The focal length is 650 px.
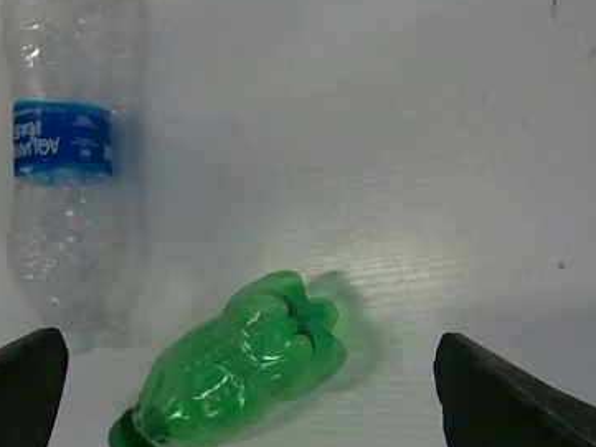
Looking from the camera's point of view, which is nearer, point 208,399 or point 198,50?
point 208,399

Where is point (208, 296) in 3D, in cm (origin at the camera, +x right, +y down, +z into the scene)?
(-5.2, 4.2, 37.2)

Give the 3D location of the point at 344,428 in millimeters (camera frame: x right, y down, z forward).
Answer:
(24, 108, 336)

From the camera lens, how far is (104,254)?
39.3 cm

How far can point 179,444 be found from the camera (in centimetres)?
34.1

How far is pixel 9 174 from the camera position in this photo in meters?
0.440

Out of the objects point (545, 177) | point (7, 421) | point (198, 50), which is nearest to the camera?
point (7, 421)

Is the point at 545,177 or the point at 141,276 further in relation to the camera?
the point at 141,276

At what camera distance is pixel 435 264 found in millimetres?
322

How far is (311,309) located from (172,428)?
3.92 inches

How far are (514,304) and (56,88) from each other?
0.902ft

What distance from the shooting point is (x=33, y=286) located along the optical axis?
36.4 centimetres

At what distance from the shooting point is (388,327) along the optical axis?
0.329 m

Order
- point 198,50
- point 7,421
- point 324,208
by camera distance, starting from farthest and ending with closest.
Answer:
point 198,50 → point 324,208 → point 7,421

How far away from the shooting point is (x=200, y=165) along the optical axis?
0.378m

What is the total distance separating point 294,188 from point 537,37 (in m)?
0.139

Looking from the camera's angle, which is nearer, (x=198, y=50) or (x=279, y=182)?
(x=279, y=182)

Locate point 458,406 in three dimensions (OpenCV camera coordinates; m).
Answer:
(0.032, 0.037, 0.130)

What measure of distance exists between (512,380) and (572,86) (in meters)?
0.230

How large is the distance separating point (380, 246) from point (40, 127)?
19.6 centimetres

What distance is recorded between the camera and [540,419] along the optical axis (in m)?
0.091

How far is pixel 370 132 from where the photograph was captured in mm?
339

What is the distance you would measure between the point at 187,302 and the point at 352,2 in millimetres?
189
